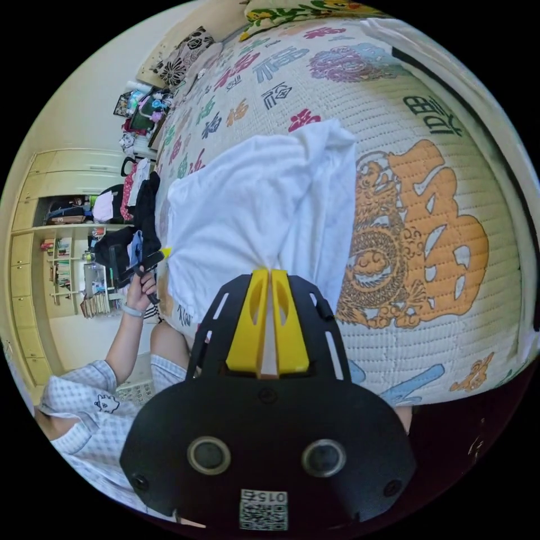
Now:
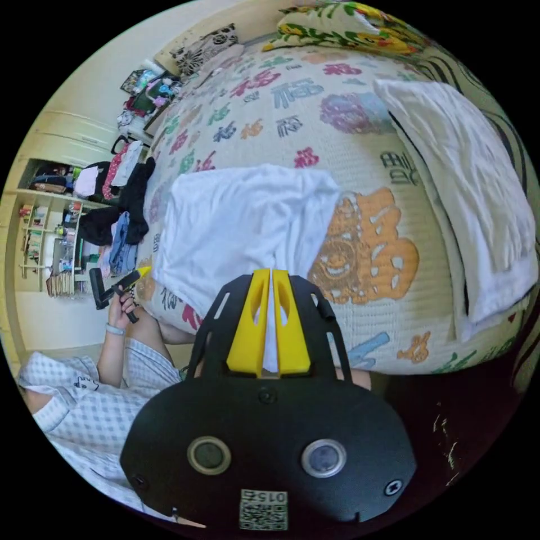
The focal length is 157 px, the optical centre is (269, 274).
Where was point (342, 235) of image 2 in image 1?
[376, 221]
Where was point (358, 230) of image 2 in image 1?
[399, 210]
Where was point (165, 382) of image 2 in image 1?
hidden
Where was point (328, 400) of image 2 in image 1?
on the gripper
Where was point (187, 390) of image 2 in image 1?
on the gripper
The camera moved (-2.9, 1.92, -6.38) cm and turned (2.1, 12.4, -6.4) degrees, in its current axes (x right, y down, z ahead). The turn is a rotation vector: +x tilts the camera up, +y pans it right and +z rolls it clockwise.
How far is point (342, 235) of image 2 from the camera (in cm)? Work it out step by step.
Match in image 1: (376, 221)
Lens distortion: too large to triangulate
Estimated depth ≈ 18.3 cm
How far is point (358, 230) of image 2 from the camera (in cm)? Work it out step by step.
Match in image 1: (399, 210)
Lens distortion: too large to triangulate
Estimated depth ≈ 17.4 cm
